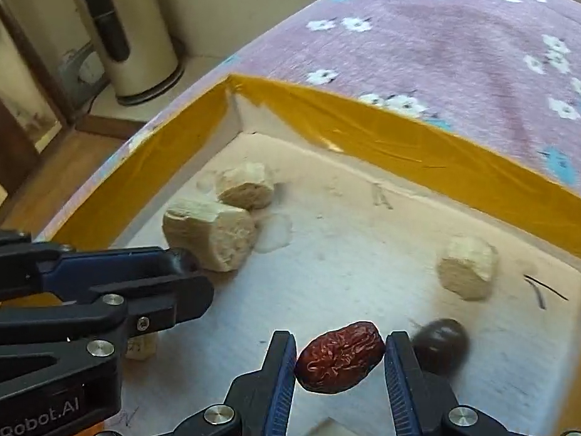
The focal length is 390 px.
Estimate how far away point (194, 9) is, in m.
1.46
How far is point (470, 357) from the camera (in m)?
0.15
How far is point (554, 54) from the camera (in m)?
0.26
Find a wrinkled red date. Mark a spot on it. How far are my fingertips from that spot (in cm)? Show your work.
Where the fingertips would meet: pixel (338, 349), depth ~ 12.9 cm
Wrinkled red date: pixel (336, 361), depth ~ 11.3 cm
Ahead = object depth - fingertip depth = 11.3 - 12.9 = -1.6 cm
Right of the fingertips ~ -0.1 cm
Down from the fingertips ~ -0.1 cm
Straight-line distance = sqrt(ahead**2 + right**2 + down**2) = sqrt((-1.6)**2 + (-0.1)**2 + (-0.1)**2) = 1.6 cm
